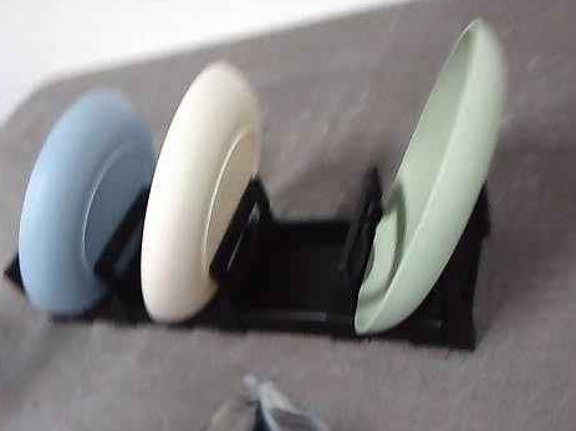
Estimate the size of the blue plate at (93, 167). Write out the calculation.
Physical span ≈ 17.7 cm
Edge pixels: (38, 308), (122, 98)
Span in the image = √((122 − 38)² + (308 − 98)²) = 226 px
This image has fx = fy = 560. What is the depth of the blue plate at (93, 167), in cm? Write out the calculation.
Depth = focal length × physical span ÷ span in the image = 560 × 17.7 ÷ 226 = 43.9 cm
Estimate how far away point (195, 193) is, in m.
0.341
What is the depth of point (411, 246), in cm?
27.1
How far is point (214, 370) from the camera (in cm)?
44.5
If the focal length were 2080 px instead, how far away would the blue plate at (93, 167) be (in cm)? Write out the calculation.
Depth = focal length × physical span ÷ span in the image = 2080 × 17.7 ÷ 226 = 162.9 cm
